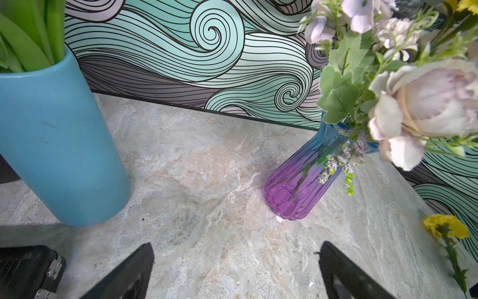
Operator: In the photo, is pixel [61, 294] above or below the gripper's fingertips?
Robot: Pixel [61, 294] appears below the gripper's fingertips in the photo.
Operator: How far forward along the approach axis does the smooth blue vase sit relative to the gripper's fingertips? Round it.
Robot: About 0.08 metres along the axis.
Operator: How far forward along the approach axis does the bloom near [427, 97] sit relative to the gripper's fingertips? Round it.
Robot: About 0.04 metres along the axis.
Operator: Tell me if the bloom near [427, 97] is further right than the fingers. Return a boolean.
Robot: True
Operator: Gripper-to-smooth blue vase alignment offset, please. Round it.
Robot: I'd say 0.16 metres to the left and 0.02 metres up.
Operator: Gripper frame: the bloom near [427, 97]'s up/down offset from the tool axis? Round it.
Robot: Jog 0.07 metres up.
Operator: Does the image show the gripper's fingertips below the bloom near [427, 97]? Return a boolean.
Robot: True.
